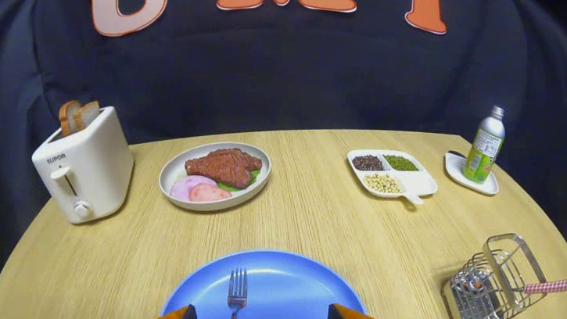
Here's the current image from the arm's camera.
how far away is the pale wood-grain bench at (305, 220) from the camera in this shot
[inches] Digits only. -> 13.8
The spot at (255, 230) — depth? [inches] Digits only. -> 13.0
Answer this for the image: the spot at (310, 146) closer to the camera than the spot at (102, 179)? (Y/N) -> N.
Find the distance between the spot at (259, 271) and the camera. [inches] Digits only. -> 10.0
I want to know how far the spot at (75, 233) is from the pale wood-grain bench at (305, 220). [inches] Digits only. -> 15.0
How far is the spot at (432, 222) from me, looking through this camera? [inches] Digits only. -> 13.5
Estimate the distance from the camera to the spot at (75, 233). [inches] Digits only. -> 12.0
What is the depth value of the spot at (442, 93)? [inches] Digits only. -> 27.6
